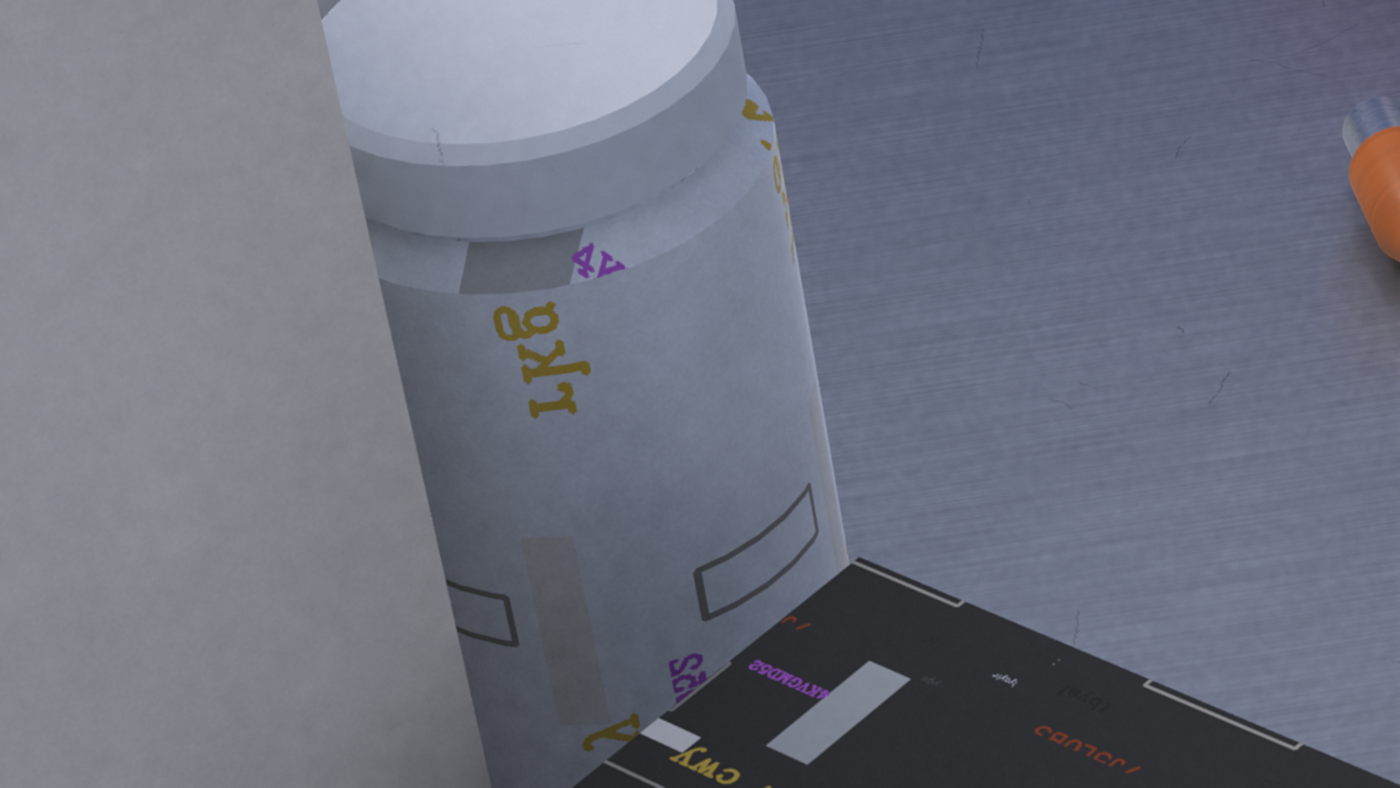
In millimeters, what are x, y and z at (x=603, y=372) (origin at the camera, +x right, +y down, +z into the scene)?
(-12, -3, 737)

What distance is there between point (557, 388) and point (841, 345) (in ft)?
0.526

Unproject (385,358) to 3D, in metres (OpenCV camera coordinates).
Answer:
(-0.038, -0.004, 0.698)

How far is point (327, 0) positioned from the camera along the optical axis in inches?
37.97

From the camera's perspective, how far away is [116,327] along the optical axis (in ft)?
2.221

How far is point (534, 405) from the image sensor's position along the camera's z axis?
73.9 centimetres

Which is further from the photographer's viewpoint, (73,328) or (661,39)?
(661,39)

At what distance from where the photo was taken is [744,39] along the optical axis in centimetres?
97.1

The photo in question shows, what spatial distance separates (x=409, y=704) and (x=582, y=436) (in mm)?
43

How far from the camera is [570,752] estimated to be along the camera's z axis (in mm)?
773

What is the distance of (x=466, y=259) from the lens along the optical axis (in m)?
0.731

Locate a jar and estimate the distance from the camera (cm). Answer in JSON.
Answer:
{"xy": [591, 350], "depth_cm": 73.4}

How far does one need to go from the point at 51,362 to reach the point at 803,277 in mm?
253

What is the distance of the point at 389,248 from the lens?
0.736 meters

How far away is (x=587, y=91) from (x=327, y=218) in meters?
0.055

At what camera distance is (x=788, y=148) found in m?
0.941

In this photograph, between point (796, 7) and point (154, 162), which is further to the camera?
point (796, 7)
